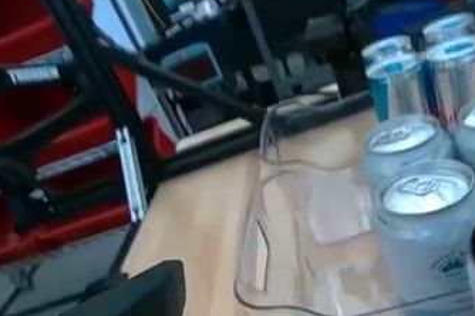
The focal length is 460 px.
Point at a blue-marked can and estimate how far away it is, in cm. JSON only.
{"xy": [396, 79], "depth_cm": 41.0}
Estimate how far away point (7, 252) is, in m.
2.14
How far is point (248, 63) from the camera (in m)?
2.78
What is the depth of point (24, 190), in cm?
79.5
